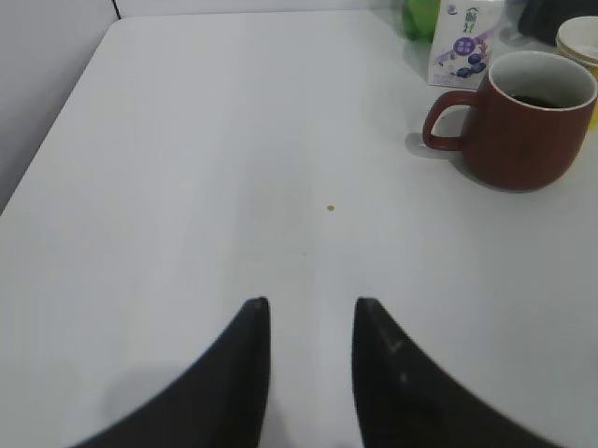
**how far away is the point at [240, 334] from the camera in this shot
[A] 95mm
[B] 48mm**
[A] 95mm

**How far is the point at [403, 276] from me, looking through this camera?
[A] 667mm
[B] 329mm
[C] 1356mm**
[B] 329mm

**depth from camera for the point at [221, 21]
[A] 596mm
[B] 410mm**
[A] 596mm

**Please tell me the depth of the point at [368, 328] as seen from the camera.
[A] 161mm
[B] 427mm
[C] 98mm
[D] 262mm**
[C] 98mm

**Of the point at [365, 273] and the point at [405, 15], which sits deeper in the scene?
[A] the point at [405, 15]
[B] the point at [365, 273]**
[A] the point at [405, 15]

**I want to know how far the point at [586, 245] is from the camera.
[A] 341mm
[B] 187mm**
[A] 341mm

